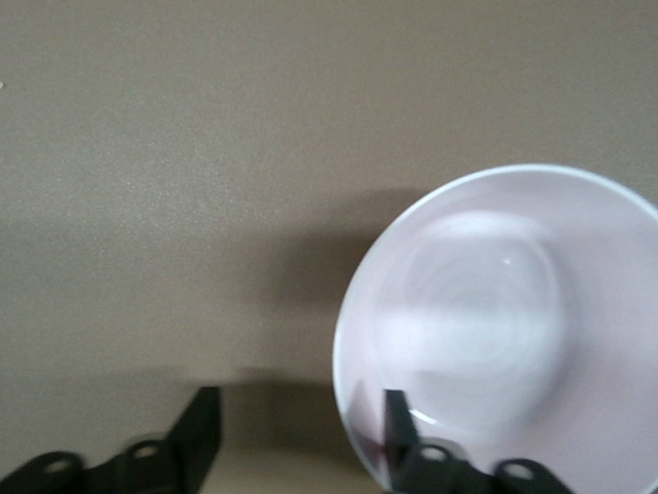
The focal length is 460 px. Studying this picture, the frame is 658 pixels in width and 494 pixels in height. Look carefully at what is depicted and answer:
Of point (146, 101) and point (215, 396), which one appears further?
point (146, 101)

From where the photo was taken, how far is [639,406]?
16.0 centimetres

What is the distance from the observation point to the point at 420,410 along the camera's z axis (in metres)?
0.177

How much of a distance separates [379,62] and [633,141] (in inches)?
4.26

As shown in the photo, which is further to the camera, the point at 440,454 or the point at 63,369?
the point at 63,369

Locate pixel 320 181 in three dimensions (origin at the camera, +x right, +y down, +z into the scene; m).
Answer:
(-0.003, -0.026, 0.179)

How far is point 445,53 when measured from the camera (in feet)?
0.588

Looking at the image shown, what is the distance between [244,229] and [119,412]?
0.089 m

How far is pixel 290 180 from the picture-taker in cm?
17.9

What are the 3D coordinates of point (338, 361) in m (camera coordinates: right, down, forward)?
(0.003, 0.038, 0.150)

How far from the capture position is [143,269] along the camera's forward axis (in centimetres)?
17.8

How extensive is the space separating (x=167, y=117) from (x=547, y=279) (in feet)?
0.526

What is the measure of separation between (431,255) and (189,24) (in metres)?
0.129

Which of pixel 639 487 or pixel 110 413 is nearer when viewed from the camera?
pixel 639 487

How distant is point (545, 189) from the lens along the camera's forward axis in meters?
0.156

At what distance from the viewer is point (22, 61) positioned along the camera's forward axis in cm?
17.3

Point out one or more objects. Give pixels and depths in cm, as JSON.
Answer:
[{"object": "pink bowl", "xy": [526, 336], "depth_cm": 17.9}]

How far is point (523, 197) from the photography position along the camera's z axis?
161 mm
